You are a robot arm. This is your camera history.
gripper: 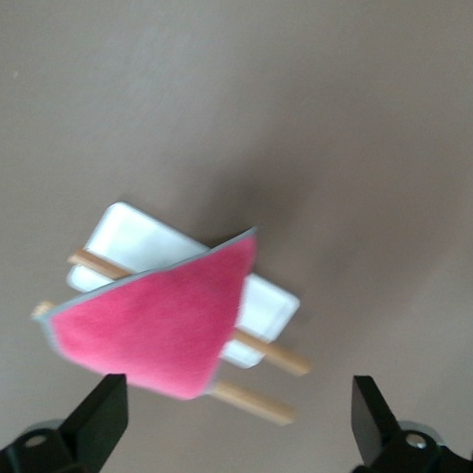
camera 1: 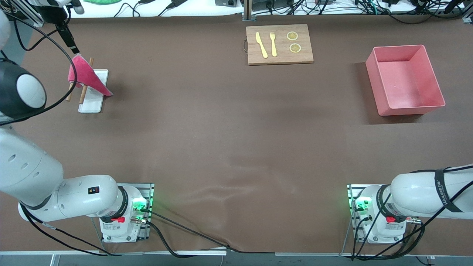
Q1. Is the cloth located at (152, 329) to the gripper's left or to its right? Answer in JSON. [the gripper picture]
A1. {"estimate": "left"}

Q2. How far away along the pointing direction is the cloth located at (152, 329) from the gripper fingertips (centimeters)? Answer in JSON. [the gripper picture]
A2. {"estimate_cm": 14.3}

